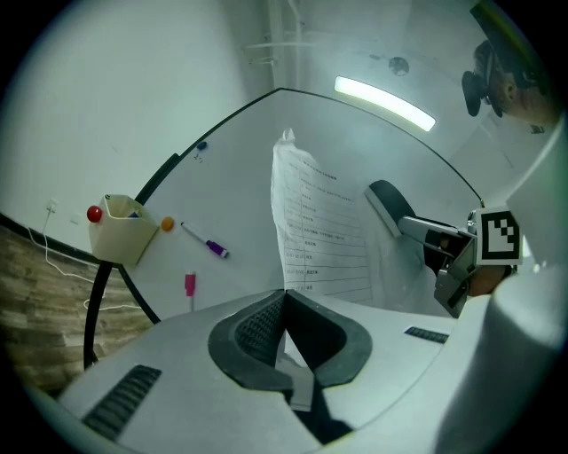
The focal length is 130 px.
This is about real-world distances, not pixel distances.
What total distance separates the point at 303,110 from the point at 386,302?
22.51 inches

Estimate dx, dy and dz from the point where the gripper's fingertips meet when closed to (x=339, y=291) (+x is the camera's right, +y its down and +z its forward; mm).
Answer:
(73, 44, 69)

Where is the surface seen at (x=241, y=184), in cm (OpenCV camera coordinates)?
(-8.6, -8.3, 25.7)

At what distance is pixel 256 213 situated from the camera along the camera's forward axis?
0.233m

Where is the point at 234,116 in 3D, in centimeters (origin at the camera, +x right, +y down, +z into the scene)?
(-17.1, -37.6, 36.8)

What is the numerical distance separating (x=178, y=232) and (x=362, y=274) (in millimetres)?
340

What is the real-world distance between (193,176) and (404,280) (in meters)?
0.493

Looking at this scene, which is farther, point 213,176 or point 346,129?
point 346,129

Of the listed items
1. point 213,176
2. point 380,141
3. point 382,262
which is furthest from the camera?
point 380,141

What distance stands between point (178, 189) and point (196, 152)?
12.5 centimetres

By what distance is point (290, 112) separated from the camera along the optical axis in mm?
366

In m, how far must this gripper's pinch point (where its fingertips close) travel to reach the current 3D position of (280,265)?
0.092

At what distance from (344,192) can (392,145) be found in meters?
0.300

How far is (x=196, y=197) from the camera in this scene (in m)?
0.251

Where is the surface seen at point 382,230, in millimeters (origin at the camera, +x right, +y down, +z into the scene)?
(182, 9, 216)

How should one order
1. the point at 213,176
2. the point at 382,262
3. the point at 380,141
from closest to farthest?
the point at 382,262 → the point at 213,176 → the point at 380,141

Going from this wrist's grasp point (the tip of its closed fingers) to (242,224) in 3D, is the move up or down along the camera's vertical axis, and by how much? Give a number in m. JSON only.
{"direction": "up", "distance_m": 0.056}

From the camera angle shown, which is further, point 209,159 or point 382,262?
point 209,159

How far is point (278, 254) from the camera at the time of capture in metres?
0.206

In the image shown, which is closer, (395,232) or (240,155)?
(395,232)

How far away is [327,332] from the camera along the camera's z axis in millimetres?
61

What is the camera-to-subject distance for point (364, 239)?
212mm

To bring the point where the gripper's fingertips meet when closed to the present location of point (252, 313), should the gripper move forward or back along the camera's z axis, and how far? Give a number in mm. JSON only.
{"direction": "back", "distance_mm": 43}

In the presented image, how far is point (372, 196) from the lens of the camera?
0.226 m

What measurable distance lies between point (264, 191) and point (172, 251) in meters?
0.211

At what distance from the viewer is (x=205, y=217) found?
233 mm

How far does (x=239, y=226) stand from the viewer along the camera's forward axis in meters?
0.225
